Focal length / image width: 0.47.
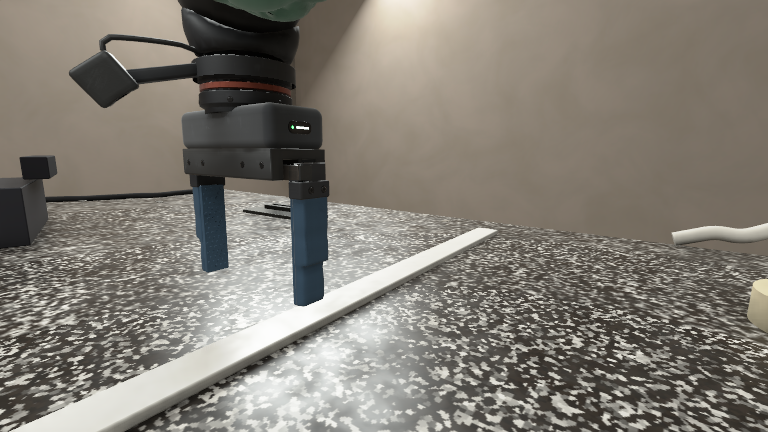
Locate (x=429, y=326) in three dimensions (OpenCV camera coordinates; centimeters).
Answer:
(3.9, 9.5, 31.9)

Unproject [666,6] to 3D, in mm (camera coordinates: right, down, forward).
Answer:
(1402, -1040, 1842)

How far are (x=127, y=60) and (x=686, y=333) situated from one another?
10.022ft

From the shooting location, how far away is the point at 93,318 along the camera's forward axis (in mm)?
330

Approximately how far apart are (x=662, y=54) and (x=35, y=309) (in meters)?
2.482

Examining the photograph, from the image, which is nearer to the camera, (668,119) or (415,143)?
(668,119)

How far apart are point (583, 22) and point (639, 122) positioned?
63.5 centimetres

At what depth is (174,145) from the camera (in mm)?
2699

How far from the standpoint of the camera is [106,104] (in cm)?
21.1

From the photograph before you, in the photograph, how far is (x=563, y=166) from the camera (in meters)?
2.219

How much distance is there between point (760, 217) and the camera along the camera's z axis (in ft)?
5.722

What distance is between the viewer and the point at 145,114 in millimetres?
2528

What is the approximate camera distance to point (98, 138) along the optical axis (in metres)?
2.334

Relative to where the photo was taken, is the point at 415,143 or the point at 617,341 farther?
the point at 415,143

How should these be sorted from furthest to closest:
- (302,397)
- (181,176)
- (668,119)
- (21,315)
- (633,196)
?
(181,176), (633,196), (668,119), (21,315), (302,397)

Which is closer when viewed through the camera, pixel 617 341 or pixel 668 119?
pixel 617 341

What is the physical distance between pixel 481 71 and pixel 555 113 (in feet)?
1.831

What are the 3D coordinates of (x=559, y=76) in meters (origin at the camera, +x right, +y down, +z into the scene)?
(1.025, -0.814, 2.167)

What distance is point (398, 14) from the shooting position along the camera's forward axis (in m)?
2.745

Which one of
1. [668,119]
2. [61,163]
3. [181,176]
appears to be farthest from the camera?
[181,176]

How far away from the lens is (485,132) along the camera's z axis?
8.118ft

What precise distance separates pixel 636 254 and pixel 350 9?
3068 millimetres

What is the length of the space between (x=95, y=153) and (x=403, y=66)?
84.10 inches
